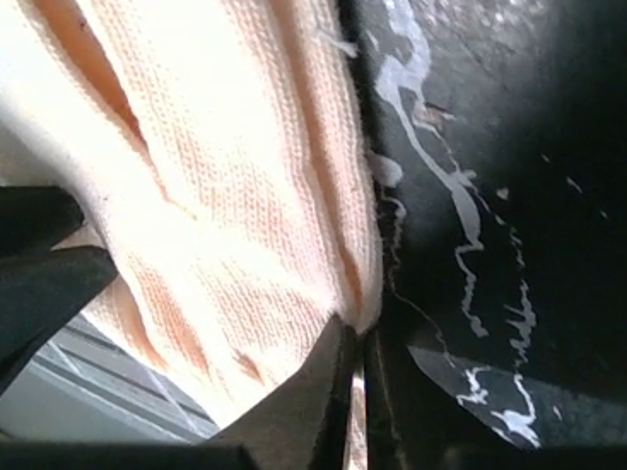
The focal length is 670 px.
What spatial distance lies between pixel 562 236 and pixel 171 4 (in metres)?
0.07

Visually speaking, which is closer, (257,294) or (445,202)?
(445,202)

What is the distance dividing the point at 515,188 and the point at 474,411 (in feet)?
0.24

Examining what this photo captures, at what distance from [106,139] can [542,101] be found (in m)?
0.08

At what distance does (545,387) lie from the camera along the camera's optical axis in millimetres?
128

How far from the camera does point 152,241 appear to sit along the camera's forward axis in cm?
15.0

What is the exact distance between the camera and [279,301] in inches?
5.36

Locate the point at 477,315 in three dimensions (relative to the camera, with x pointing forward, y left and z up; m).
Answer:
(0.126, -0.031, -0.015)

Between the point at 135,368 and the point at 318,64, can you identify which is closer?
the point at 318,64

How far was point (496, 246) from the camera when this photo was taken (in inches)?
4.31

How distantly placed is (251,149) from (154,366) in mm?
100

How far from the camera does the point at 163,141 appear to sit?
11.6 cm

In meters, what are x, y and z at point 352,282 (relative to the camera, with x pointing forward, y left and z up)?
(0.126, -0.008, -0.009)

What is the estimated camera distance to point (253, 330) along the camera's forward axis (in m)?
0.14

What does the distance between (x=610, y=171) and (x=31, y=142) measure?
5.09 inches

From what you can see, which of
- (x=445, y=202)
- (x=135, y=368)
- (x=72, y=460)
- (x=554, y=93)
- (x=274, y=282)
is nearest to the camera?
(x=72, y=460)

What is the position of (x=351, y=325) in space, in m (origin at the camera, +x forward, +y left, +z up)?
(0.130, -0.007, -0.018)

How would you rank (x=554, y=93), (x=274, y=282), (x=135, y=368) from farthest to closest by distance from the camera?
(x=135, y=368)
(x=274, y=282)
(x=554, y=93)

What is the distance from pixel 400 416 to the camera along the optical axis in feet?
0.28

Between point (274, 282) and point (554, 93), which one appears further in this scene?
point (274, 282)

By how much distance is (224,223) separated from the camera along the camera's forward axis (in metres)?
0.12

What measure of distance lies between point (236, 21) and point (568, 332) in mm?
74

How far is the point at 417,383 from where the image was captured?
0.325 ft
